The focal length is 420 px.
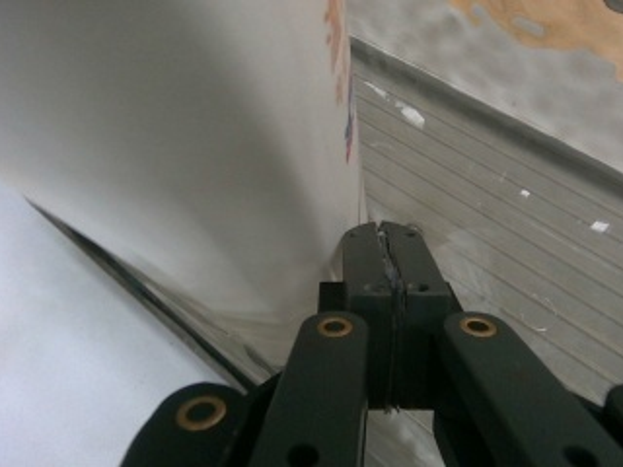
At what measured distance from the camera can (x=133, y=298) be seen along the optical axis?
0.179 metres

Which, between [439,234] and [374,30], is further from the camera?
[374,30]

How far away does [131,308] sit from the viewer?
0.582ft

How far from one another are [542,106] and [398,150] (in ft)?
0.205

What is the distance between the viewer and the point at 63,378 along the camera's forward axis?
0.558 ft

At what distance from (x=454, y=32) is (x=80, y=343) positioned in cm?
19.8

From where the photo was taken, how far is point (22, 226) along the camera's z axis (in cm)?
20.3

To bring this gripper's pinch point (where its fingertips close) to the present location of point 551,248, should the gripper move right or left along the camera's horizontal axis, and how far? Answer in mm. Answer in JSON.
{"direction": "right", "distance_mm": 77}

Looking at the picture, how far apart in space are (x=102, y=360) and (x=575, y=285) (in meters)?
0.184

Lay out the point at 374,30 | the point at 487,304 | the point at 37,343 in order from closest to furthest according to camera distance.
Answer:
the point at 487,304 < the point at 37,343 < the point at 374,30

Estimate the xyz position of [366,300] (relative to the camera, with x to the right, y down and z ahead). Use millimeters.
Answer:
(10, 12, 78)

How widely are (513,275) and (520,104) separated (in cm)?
7.6

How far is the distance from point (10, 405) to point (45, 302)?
0.132 feet

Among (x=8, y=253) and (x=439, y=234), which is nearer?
(x=439, y=234)

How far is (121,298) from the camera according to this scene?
18.0cm

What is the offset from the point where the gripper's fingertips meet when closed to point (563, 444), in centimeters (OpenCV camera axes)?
(1.1, 1.8, -6.6)

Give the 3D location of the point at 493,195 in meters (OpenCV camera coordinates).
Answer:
(0.076, -0.016, 0.171)

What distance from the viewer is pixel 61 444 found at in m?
0.160

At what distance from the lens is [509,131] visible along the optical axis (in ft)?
0.596

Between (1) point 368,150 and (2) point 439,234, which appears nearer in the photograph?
(2) point 439,234

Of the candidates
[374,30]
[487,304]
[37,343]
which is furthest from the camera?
[374,30]

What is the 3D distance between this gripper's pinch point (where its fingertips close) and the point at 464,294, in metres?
0.064

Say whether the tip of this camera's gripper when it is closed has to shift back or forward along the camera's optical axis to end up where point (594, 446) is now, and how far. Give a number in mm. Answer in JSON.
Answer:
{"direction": "back", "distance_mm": 66}

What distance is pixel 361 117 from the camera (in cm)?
19.8

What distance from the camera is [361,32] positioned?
0.213m

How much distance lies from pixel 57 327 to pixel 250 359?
0.082m

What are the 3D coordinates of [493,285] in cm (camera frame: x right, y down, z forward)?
(7.0, 2.0, 15.7)
